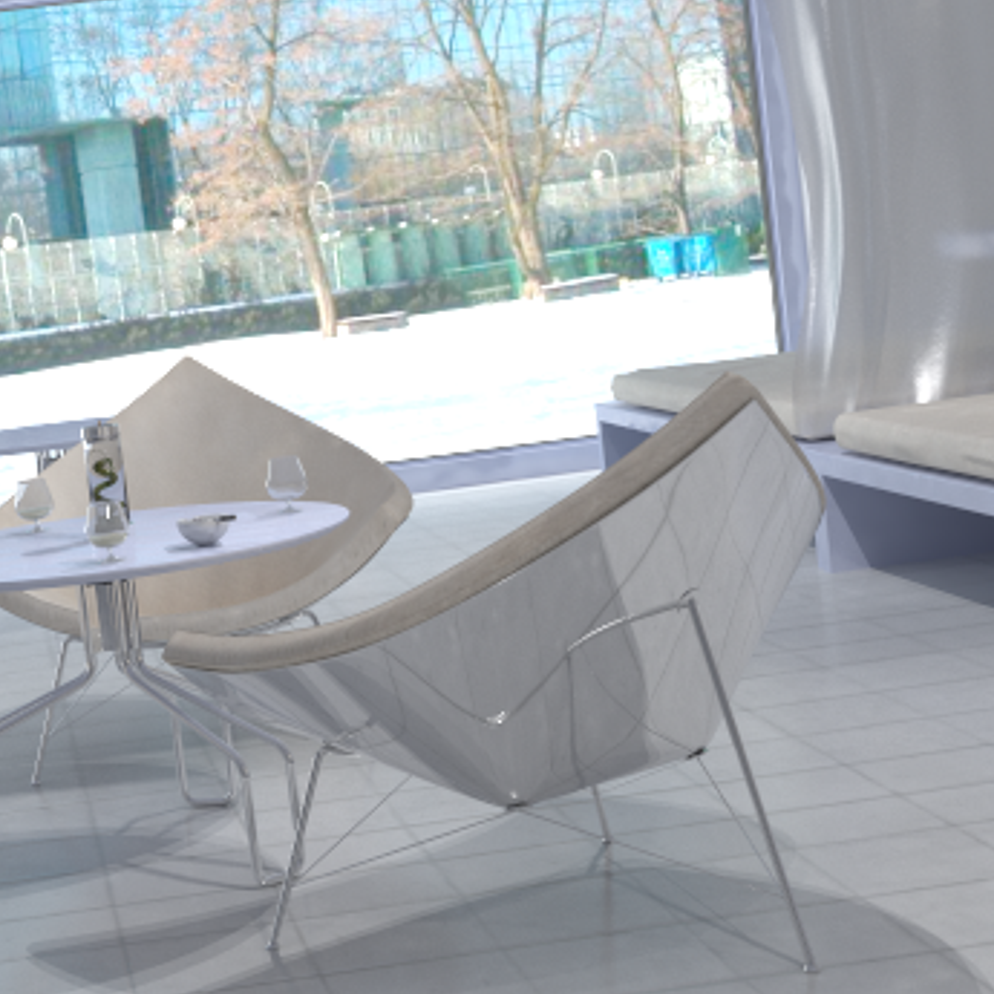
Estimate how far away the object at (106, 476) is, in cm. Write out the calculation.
Edges: (104, 420), (108, 546)
Real span ≈ 20.7 cm
Span in pixels = sqrt((108 - 104)^2 + (546 - 420)^2) = 126 px
Focal length ≈ 2560 px
Depth = focal length * real span / span in pixels = 2560 * 20.7 / 126 = 420.6 cm
